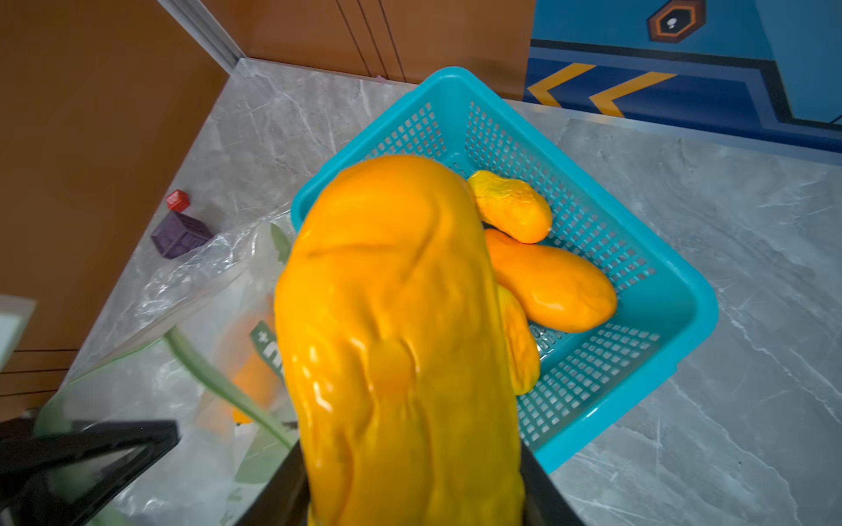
If the purple cube @ <182, 232> tows the yellow mango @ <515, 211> behind it, which way is the pair heading in the image, left or right?
Answer:
Left
Using a depth slice that isolates whichever of the yellow mango and the purple cube @ <182, 232> is nearer, would the slice contain the purple cube @ <182, 232>?
Answer:
No
Turn the photo upside down with a half-turn. Is the small red block @ <176, 200> then to the left or right of the yellow mango?
Answer:
Right
To get the yellow mango sharp after focusing on the small red block @ <176, 200>, would the focus have to move farther out?
Answer:
No
With columns numbered from the right edge, is the column shift that would bring the purple cube @ <182, 232> to the centre negative or positive?
Answer:
Negative
After a horizontal flip of this frame, like a selfie preview, where would the small red block @ <176, 200> appear: left or right?
Answer:
Right
